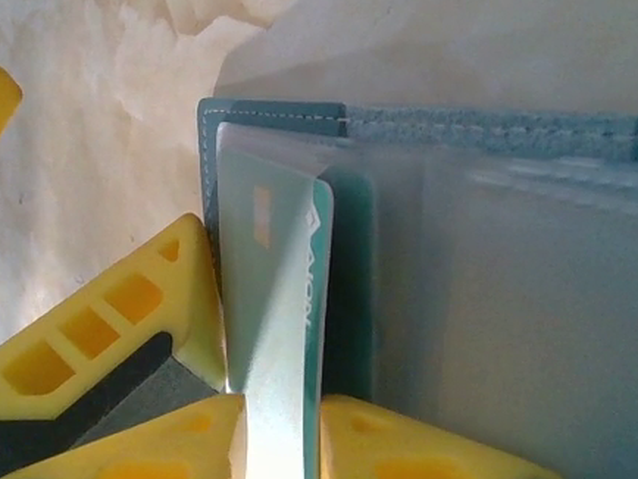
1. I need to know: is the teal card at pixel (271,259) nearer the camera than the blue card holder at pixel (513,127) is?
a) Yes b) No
b
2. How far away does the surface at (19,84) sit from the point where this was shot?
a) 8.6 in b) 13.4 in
a
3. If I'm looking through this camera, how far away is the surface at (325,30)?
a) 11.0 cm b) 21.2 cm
a
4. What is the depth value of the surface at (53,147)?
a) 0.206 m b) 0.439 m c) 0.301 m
a
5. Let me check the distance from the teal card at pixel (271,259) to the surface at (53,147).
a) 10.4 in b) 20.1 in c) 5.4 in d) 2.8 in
c
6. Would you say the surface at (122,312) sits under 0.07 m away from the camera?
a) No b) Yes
a
